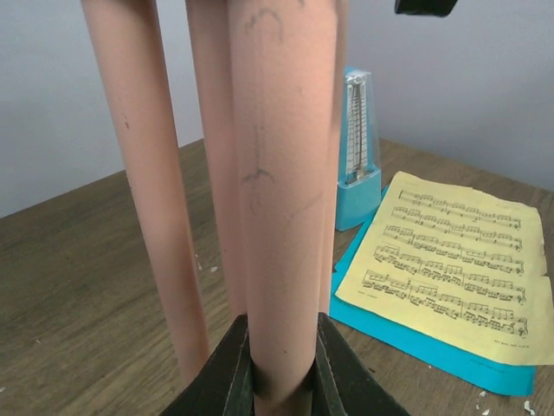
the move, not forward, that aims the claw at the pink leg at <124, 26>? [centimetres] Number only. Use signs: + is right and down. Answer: (-3.2, -7.7)
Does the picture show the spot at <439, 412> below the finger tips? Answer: yes
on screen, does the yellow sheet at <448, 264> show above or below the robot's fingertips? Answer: above
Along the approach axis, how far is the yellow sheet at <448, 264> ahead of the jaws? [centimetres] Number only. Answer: 27.6
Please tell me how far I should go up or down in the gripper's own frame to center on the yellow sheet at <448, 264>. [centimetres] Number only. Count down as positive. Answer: 16.2
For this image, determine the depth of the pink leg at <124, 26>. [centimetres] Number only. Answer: 6.7
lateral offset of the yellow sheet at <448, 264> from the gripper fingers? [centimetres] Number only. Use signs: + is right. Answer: 20.5
